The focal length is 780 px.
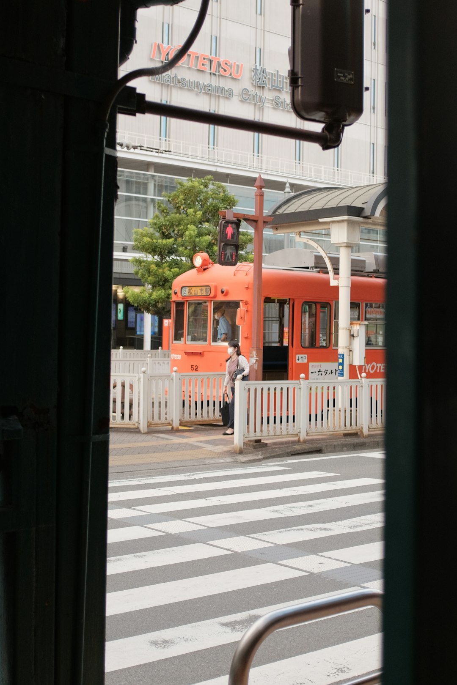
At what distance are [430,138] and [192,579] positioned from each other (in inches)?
232

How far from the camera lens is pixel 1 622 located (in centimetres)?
234

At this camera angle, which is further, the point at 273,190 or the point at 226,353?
the point at 273,190

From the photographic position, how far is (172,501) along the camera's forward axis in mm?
9352

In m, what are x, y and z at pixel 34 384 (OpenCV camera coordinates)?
(-0.59, 0.13, 2.39)

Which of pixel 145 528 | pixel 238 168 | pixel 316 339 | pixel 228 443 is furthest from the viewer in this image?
pixel 238 168

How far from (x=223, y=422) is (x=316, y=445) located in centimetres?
223

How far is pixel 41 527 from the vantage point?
2367 mm

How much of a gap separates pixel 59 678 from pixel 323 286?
592 inches

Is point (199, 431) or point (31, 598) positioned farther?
point (199, 431)

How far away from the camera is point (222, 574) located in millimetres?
6418

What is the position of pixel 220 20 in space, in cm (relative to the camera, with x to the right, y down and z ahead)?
(-43, -1676, 4084)

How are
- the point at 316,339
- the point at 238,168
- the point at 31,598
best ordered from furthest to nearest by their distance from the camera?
the point at 238,168, the point at 316,339, the point at 31,598

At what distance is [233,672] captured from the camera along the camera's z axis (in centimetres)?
258

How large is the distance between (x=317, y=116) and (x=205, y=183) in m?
25.9

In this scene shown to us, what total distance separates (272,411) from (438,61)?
1283 cm

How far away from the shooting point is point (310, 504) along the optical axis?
9.24 meters

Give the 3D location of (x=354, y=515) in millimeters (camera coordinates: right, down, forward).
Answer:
(1401, 1923, 8703)

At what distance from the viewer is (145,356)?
26.2 meters

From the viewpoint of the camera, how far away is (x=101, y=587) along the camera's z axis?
2.54 metres

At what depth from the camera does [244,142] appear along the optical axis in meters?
41.5

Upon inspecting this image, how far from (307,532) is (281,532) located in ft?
0.88
